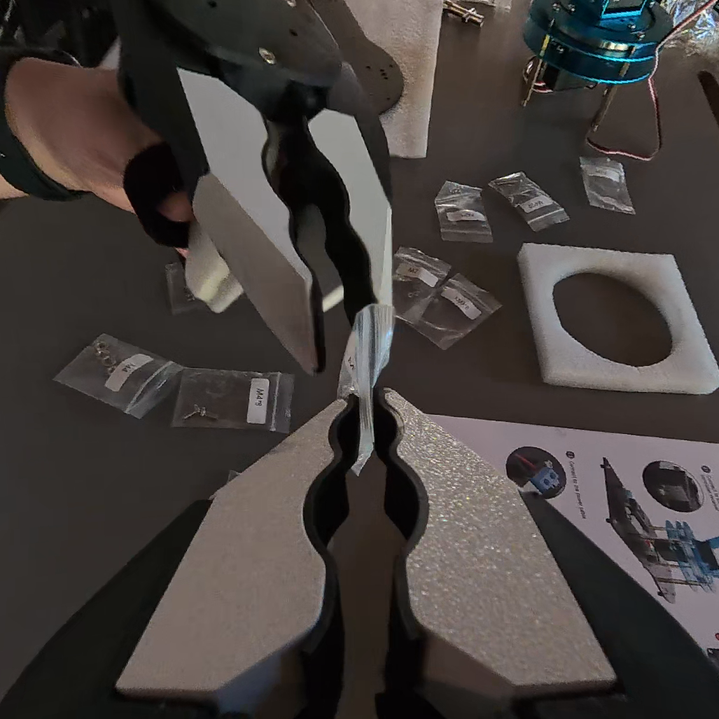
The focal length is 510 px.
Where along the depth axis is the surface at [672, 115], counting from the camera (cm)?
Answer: 54.6
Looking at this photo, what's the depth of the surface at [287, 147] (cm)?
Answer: 21.0
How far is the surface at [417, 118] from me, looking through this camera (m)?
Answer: 0.488
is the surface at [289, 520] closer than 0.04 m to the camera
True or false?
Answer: False.
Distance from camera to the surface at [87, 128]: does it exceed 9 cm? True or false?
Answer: True.
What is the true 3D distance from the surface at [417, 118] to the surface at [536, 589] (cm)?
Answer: 47.9
